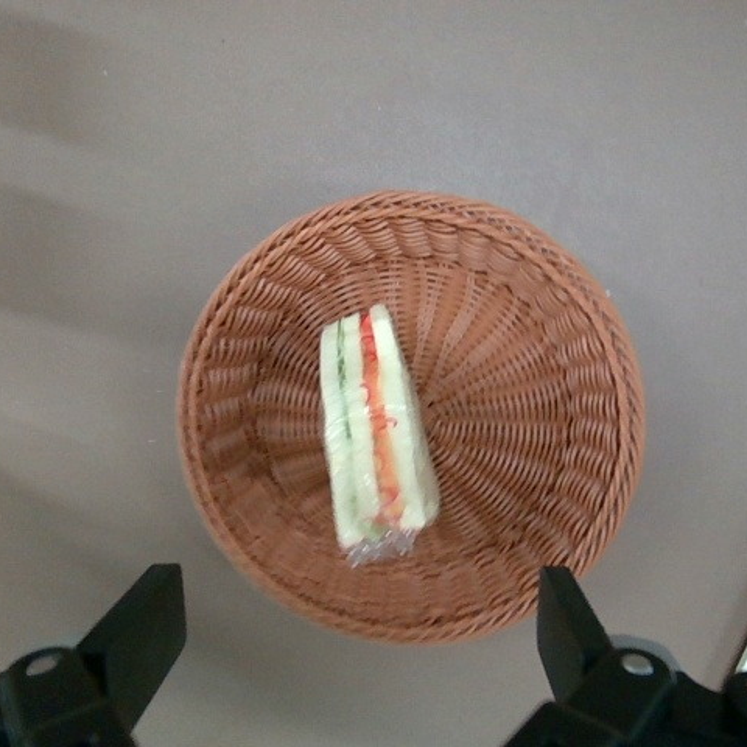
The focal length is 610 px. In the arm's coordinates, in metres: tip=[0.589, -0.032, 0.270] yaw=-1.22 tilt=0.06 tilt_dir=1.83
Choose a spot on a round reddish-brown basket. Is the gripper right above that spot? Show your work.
Round reddish-brown basket: at (515, 343)
Spot straight below the gripper: (406, 427)
Error right in the picture ≈ 0.067 m
Error up in the picture ≈ 0.038 m
Picture right, in the arm's axes = (cos(yaw), sin(yaw)) = (cos(-1.22), sin(-1.22)) = (0.344, -0.939)
Picture up, in the arm's axes = (-sin(yaw), cos(yaw)) = (0.939, 0.344)
Move = error right * picture right + error up * picture up = 0.067 * (0.344, -0.939) + 0.038 * (0.939, 0.344) = (0.059, -0.050) m
Target = tip + move = (0.589, -0.032) + (0.059, -0.050) = (0.648, -0.082) m
Distance to move = sqrt(0.059^2 + (-0.050)^2) = 0.077 m
Lined up (within 0.02 m)? 0.077 >= 0.02, so no
